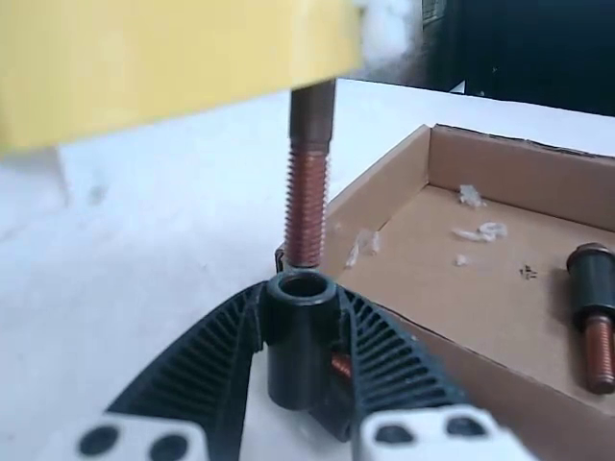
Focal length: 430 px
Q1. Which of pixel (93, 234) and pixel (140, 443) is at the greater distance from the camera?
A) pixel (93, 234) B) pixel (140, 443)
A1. A) pixel (93, 234)

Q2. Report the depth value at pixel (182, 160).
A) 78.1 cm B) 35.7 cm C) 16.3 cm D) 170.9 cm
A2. B) 35.7 cm

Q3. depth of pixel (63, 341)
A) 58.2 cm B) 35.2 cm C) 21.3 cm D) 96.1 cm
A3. C) 21.3 cm

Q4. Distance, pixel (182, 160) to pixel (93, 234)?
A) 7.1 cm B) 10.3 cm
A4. B) 10.3 cm

